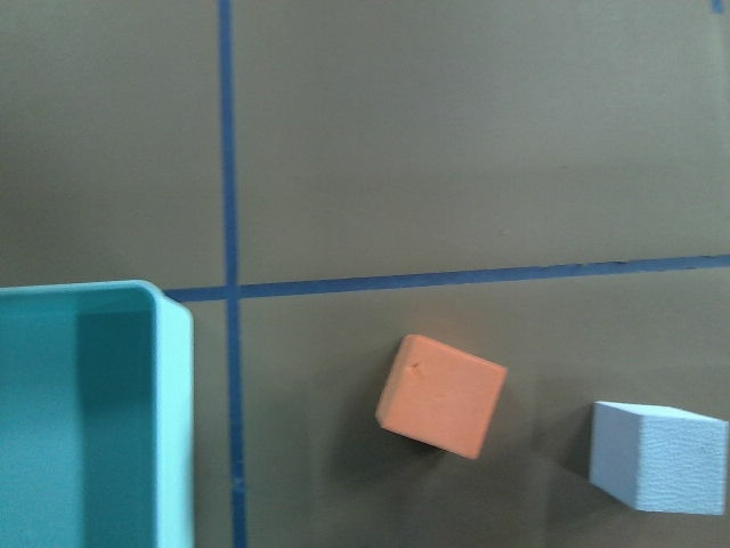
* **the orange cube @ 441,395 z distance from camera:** 33.6 cm.
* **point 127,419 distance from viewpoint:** 37.5 cm.
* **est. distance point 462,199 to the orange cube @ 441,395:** 15.6 cm.
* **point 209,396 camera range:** 38.1 cm.
